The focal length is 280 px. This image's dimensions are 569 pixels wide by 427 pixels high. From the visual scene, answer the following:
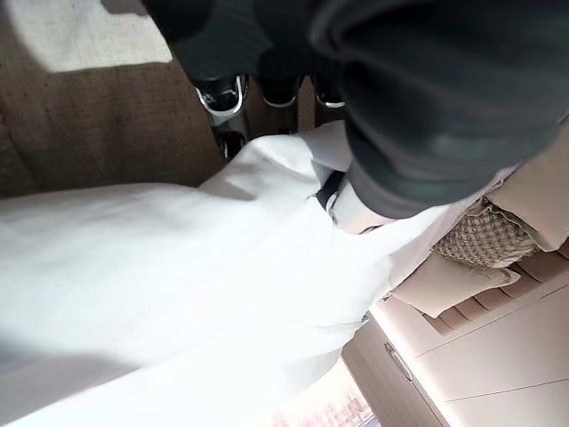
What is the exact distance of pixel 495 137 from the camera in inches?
2.67

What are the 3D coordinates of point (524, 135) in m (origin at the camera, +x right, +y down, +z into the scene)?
(0.059, -0.023, 0.070)

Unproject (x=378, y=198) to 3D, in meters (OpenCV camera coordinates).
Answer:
(0.033, -0.012, 0.106)

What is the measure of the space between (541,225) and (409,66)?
3.873 feet

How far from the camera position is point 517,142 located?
0.071 metres

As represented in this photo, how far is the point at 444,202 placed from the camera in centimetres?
9.8

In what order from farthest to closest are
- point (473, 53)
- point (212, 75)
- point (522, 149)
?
1. point (212, 75)
2. point (522, 149)
3. point (473, 53)

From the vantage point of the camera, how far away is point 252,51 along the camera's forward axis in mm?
92

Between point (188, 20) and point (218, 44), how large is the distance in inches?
0.42

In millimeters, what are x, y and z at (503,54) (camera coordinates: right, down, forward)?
(41, -33, 53)

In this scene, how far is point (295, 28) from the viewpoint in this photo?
0.267ft

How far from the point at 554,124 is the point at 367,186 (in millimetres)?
51

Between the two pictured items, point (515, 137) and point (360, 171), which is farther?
point (360, 171)

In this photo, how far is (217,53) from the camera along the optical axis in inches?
3.80

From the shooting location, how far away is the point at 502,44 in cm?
5.2

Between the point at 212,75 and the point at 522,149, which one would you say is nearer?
the point at 522,149

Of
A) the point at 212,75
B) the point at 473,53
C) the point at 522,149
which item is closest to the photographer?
the point at 473,53

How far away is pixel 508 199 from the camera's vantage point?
94.7 cm

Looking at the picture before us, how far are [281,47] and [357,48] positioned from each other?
0.034 metres

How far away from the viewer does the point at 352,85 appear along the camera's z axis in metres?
0.074

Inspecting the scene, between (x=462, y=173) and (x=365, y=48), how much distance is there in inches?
1.73

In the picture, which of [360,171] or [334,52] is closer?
[334,52]

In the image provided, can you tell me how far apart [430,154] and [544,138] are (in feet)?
0.091
